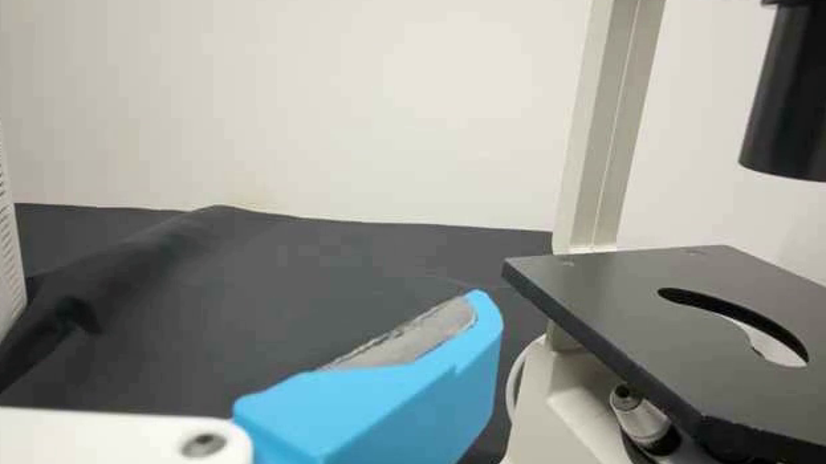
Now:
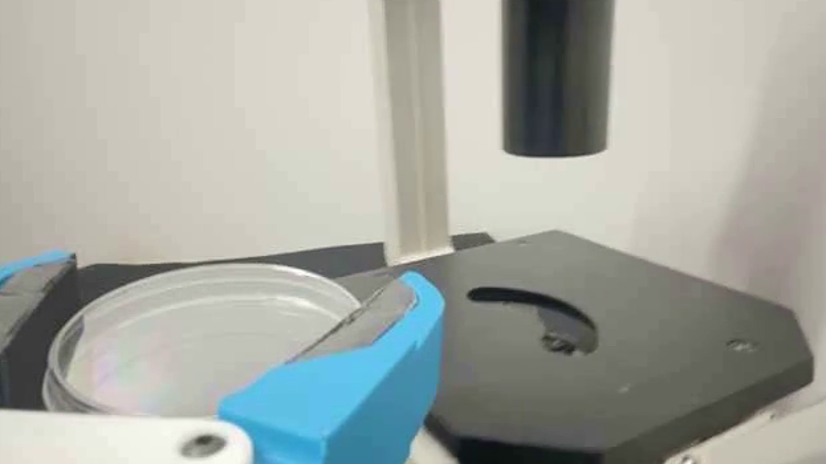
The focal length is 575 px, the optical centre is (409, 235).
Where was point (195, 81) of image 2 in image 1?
[338, 46]
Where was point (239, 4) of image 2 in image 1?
out of view
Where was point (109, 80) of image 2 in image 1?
[259, 33]
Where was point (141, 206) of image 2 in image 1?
[264, 156]
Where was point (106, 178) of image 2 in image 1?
[238, 125]
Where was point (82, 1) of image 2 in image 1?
out of view
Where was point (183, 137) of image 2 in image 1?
[316, 97]
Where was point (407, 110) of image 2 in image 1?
[609, 104]
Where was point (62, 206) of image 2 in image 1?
[194, 145]
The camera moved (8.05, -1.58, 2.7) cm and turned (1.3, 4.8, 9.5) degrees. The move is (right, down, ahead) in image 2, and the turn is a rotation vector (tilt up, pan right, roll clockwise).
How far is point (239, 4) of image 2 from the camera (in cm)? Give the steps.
Same point in image 1: out of view, so can't triangulate
Depth ≈ 76.2 cm
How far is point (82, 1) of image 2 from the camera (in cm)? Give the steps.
Same point in image 1: out of view, so can't triangulate
Depth ≈ 77.3 cm
